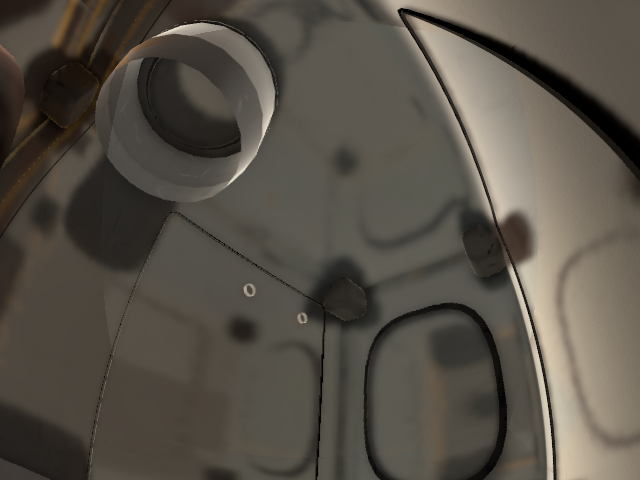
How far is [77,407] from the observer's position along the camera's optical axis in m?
0.109

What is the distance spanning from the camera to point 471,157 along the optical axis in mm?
186

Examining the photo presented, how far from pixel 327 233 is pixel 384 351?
168 mm

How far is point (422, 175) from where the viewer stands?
241 millimetres

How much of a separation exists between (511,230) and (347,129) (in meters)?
0.143

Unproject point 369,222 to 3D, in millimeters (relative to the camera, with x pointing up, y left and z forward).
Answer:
(19, -53, 294)

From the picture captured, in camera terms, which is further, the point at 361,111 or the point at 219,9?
the point at 361,111

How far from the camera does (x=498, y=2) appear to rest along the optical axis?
2.5 centimetres

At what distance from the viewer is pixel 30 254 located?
11.8cm

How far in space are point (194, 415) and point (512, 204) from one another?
25.7 centimetres

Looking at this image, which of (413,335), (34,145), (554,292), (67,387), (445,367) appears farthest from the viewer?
(413,335)

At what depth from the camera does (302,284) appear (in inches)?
13.93

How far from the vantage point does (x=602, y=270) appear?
0.102 ft

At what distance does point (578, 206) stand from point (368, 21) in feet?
0.559

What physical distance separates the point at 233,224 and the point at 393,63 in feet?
0.719

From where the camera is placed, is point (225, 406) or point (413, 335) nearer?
point (225, 406)

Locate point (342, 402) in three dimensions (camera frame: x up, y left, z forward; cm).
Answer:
(-21.2, -2.9, 32.0)

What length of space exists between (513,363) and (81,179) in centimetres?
43.8

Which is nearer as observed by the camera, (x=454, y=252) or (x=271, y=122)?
(x=271, y=122)

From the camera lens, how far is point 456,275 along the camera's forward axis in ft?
1.051

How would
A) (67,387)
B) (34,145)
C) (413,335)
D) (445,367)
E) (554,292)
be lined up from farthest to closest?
(413,335), (445,367), (34,145), (67,387), (554,292)

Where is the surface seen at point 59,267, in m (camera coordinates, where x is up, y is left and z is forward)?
(-0.020, 0.185, 0.135)

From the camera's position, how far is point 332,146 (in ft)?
0.735
